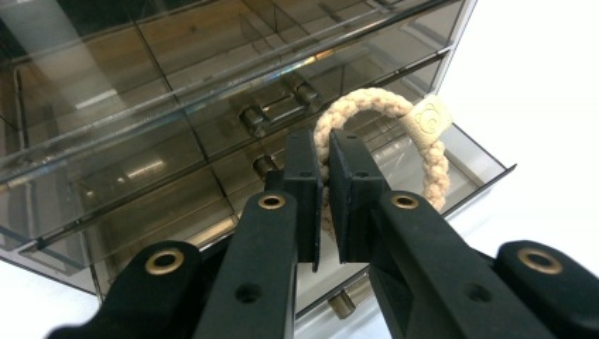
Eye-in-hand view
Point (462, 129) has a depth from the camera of 24 centimetres.
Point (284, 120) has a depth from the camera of 13 centimetres.
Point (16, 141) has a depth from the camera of 15 centimetres.
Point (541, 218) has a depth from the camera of 19 centimetres.
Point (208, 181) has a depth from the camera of 15 centimetres.
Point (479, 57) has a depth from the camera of 29 centimetres.
